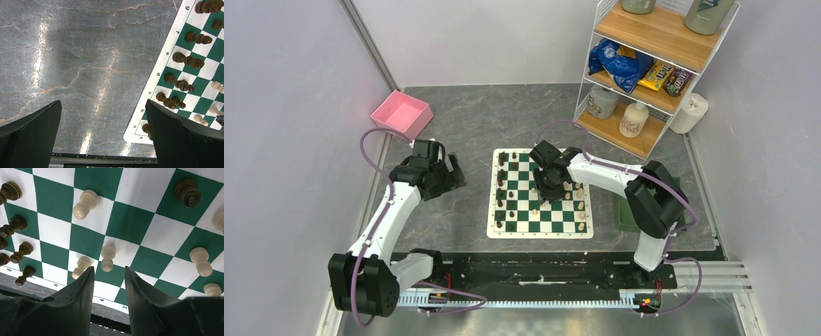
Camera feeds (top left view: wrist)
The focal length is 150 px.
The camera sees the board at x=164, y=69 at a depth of 26.7 cm.
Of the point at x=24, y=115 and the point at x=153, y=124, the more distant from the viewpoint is the point at x=24, y=115.
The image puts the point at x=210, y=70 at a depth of 29.4 cm.
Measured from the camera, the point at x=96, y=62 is 23.2 cm away.
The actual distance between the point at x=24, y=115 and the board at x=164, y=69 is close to 24.6 cm.
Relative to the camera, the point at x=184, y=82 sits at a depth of 28.3 cm.
